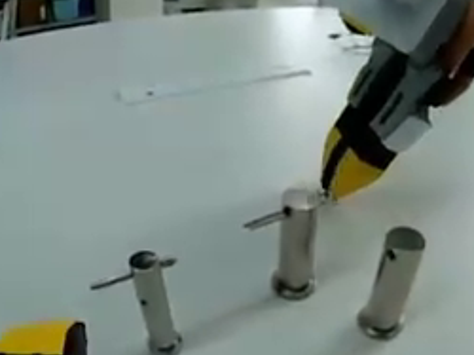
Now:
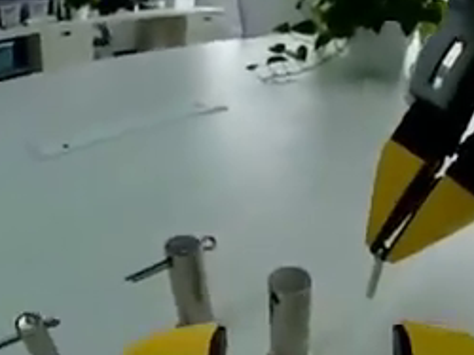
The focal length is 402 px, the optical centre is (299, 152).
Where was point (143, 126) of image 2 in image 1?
[227, 81]
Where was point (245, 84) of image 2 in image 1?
[328, 51]
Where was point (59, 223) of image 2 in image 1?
[147, 167]
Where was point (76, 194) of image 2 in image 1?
[163, 141]
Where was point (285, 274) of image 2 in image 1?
[400, 233]
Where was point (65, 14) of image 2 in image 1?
out of view
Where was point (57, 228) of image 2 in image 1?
[145, 172]
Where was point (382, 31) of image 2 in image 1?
hidden
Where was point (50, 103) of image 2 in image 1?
[128, 51]
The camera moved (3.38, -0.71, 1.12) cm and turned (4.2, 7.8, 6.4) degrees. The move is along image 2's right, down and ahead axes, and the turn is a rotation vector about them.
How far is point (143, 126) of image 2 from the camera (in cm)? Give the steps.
Same point in image 1: (227, 81)
Lens distortion: too large to triangulate
Estimated depth ≈ 52.6 cm
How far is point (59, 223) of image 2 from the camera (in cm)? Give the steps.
Same point in image 1: (147, 167)
Lens distortion: too large to triangulate
Estimated depth ≈ 29.8 cm
